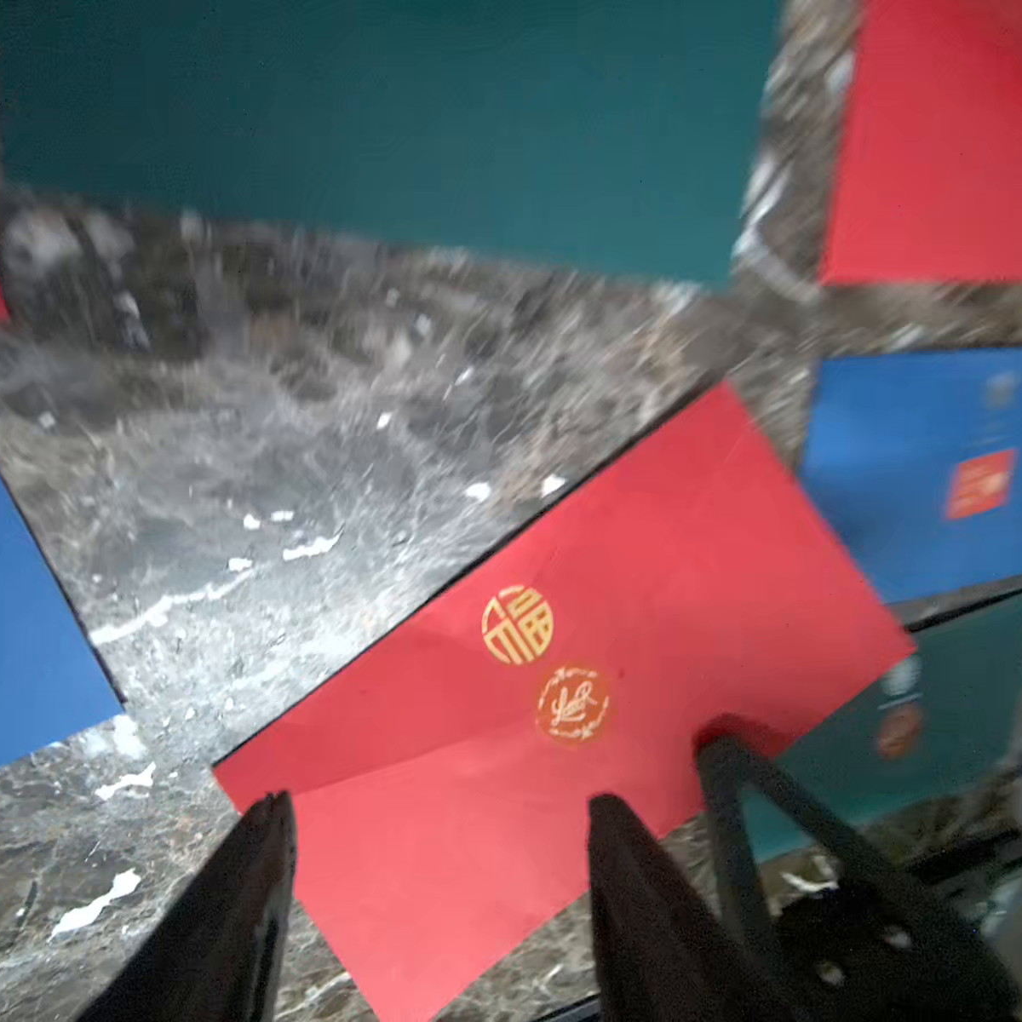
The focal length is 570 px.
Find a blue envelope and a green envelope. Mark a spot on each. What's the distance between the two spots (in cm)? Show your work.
Blue envelope: pixel (955, 466), depth ≈ 26.4 cm
Green envelope: pixel (523, 129), depth ≈ 16.9 cm
Difference across the image ≈ 23.3 cm
Depth difference = 26.4 − 16.9 = 9.5 cm
Total distance = √(difference across the image² + depth difference²) = √(23.3² + 9.5²) = 25.2 cm
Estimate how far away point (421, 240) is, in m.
0.168
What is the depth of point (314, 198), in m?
0.157
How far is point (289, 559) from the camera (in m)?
0.181
